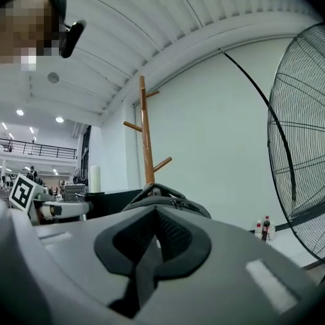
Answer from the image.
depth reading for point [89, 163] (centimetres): 254.6
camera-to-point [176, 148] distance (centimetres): 110.7
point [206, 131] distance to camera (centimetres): 91.7
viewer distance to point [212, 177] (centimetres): 85.9
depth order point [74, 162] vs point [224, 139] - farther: point [74, 162]
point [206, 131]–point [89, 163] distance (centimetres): 322.2
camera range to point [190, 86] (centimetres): 102.7
